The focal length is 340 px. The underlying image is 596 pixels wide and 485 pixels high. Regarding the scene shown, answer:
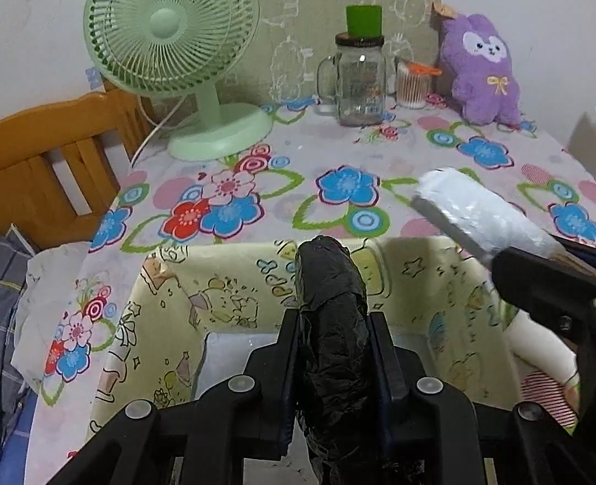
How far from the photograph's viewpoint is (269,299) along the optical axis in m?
0.213

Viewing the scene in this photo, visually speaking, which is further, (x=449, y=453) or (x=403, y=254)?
(x=403, y=254)

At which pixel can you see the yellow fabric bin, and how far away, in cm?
(238,287), 20.9 cm

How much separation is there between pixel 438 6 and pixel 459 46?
0.311 ft

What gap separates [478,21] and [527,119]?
0.682ft

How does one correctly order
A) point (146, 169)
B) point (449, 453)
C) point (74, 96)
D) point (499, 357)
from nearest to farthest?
point (449, 453) < point (499, 357) < point (146, 169) < point (74, 96)

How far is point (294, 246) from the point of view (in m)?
0.191

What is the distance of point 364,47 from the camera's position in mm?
408

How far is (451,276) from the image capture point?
0.187 m

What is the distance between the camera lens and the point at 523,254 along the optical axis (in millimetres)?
88

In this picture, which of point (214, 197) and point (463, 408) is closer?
point (463, 408)

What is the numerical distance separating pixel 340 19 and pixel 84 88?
1.650ft

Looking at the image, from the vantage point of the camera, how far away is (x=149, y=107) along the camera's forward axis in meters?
0.573

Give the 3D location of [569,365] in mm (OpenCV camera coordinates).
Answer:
(199, 96, 181)

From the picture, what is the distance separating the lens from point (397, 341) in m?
0.231

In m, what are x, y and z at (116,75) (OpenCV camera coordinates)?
(-0.230, -0.201, 0.341)

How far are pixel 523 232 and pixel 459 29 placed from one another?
545 mm

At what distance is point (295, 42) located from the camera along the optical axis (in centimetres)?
52.3
